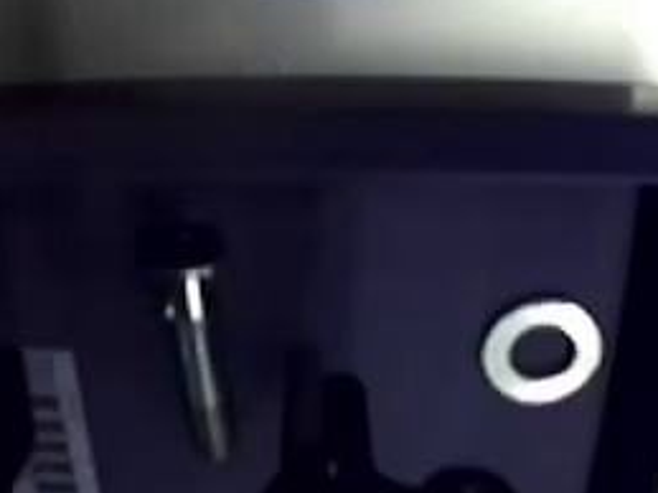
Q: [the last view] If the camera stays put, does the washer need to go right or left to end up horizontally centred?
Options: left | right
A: left
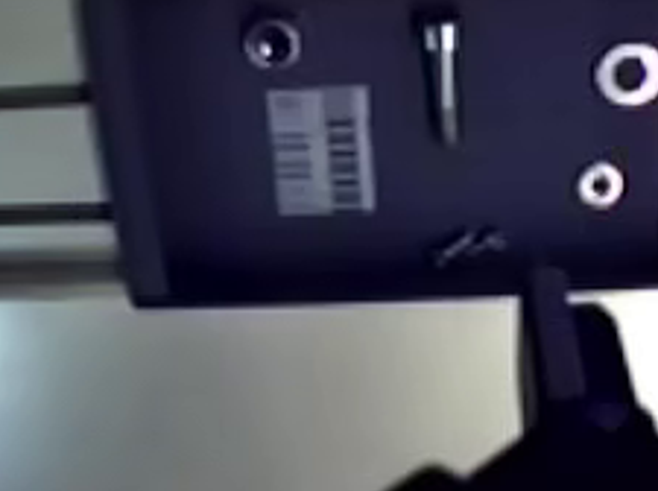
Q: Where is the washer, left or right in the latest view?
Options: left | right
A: right
